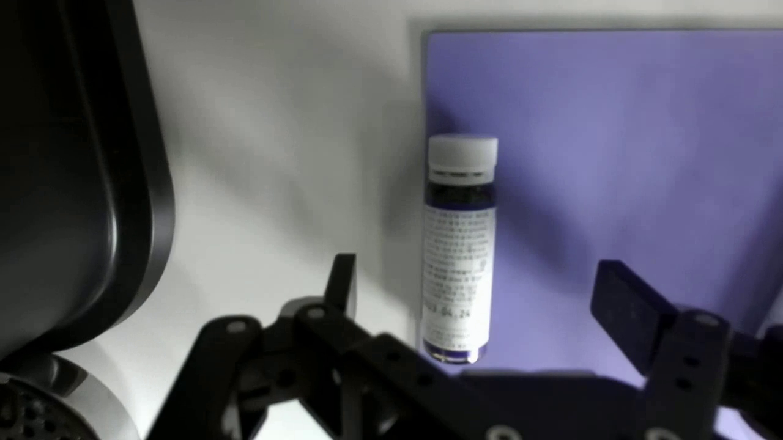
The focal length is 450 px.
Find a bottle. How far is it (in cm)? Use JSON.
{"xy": [463, 154], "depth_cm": 13.4}
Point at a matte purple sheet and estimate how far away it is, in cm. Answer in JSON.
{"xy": [632, 115], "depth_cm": 15.0}
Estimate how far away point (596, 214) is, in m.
0.160
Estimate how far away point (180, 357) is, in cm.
19.6
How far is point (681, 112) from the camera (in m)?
0.148
